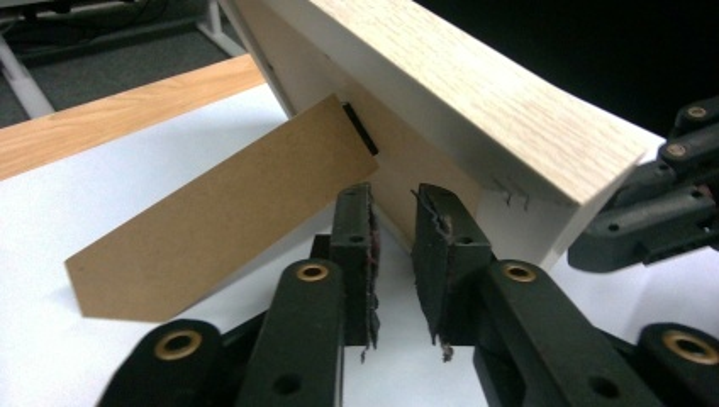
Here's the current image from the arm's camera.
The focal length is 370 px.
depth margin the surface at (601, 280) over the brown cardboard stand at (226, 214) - 9.5 centimeters
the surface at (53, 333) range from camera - 20.7 centimeters
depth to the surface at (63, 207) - 26.3 centimeters
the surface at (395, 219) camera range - 25.8 centimeters
